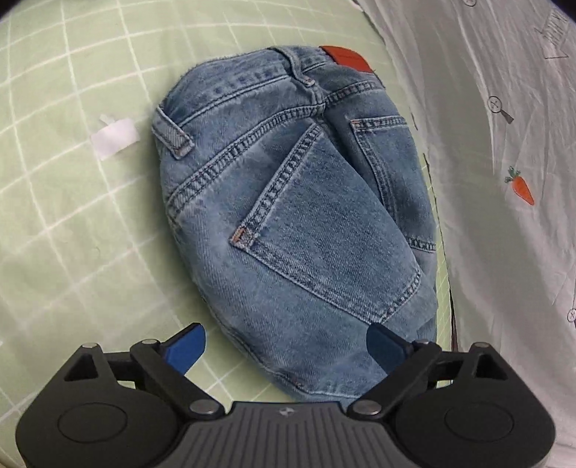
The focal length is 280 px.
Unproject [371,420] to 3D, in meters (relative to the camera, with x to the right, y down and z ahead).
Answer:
(0.020, 0.044, 0.052)

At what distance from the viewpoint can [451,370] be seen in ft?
0.255

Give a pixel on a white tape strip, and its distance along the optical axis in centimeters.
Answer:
[114, 138], 13.0 centimeters

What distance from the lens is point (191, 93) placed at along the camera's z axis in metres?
0.126

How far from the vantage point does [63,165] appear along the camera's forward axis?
0.361 feet

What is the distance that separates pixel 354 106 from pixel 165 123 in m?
0.150

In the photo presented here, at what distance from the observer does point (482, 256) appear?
43.3 centimetres

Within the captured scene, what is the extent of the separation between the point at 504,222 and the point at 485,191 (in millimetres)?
64

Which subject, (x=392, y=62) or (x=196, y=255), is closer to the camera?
(x=196, y=255)

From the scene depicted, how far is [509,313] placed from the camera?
0.420m

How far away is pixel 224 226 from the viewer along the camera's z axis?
0.469ft

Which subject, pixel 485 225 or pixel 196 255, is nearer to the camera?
pixel 196 255

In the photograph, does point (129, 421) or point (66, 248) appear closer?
point (129, 421)

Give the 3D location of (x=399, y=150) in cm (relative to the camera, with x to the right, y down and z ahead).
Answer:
(9.6, -7.4, 21.8)

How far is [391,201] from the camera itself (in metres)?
0.221

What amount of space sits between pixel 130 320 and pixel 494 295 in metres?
0.602

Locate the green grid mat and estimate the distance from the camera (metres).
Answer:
(65, 177), 0.111 metres

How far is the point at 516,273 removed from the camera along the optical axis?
38.2cm

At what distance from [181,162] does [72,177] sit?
0.214 feet
